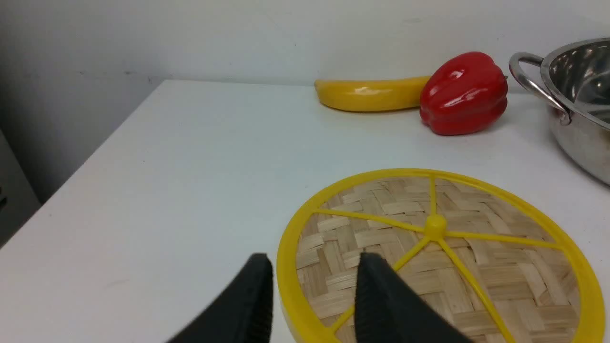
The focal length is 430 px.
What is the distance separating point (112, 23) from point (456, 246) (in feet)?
1.63

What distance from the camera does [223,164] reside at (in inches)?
16.85

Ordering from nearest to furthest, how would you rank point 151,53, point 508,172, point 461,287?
point 461,287 < point 508,172 < point 151,53

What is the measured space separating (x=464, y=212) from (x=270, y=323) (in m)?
0.27

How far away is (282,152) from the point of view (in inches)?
17.50

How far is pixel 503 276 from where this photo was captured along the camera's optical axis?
11.38 inches

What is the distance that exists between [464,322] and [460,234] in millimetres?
68

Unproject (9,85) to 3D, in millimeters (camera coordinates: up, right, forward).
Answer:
(136, -440, 638)

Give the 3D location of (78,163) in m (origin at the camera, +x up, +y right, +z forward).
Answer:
(0.023, -0.382, 0.724)

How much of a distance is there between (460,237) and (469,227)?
0.02 metres

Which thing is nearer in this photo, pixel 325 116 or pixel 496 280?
pixel 496 280

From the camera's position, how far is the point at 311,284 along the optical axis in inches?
11.73

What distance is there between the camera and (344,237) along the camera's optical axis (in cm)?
32.3

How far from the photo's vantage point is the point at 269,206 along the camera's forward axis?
1.234 ft

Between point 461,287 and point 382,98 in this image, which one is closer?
point 461,287

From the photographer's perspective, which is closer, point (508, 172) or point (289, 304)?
point (289, 304)

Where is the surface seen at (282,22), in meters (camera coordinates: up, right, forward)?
(0.187, -0.030, 0.523)

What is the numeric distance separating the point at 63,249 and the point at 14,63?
16.39 inches

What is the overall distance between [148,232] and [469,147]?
323 millimetres

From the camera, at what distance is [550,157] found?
1.422 ft

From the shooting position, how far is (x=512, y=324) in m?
0.27

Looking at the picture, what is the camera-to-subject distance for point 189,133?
0.48m

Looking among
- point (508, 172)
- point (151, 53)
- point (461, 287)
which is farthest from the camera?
point (151, 53)
